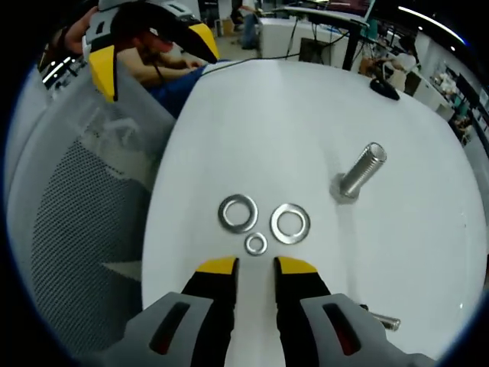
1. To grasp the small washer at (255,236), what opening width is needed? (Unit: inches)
0.7
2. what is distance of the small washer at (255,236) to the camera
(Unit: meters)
0.132
